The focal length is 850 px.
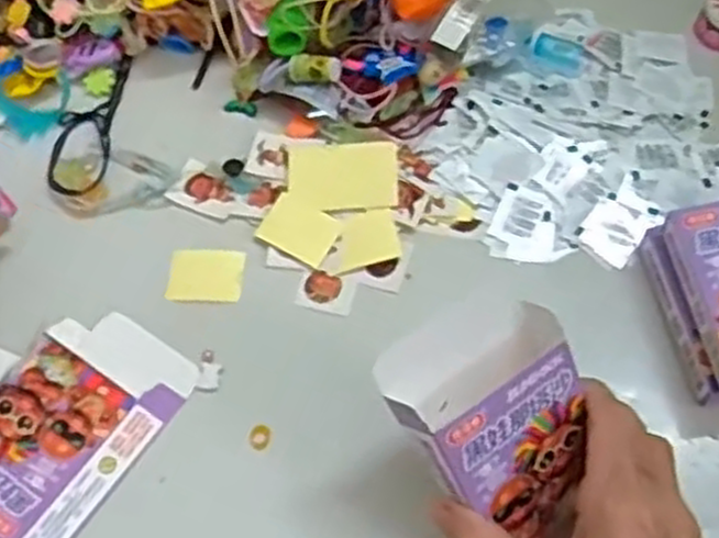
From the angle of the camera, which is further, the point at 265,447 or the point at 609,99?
the point at 609,99

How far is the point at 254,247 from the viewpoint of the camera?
18.45 inches

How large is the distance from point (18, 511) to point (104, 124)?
226mm

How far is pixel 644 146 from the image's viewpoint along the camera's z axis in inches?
18.54

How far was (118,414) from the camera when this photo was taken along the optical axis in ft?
1.409

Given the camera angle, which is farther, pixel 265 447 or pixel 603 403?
pixel 265 447

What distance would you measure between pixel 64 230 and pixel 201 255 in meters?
0.079

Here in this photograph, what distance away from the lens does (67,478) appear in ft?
1.362

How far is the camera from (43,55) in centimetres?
52.0

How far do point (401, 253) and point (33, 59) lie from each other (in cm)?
25.8

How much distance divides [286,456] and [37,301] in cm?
16.0

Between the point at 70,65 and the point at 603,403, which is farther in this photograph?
the point at 70,65

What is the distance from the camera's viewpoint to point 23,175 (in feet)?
1.630

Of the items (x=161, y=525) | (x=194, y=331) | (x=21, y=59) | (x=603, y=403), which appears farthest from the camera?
(x=21, y=59)

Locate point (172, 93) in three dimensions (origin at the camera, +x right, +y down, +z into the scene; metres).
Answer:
(-0.114, -0.107, 0.519)

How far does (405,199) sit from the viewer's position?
46.9 centimetres

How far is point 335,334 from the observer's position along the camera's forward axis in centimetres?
44.3

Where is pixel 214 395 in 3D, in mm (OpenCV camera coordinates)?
(-73, 64, 434)

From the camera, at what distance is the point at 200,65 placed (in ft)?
1.720

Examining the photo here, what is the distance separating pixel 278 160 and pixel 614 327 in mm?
205

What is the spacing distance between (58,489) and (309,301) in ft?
0.501

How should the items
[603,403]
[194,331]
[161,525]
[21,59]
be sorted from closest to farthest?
1. [603,403]
2. [161,525]
3. [194,331]
4. [21,59]

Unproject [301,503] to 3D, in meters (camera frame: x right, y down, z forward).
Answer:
(-0.028, 0.112, 0.409)
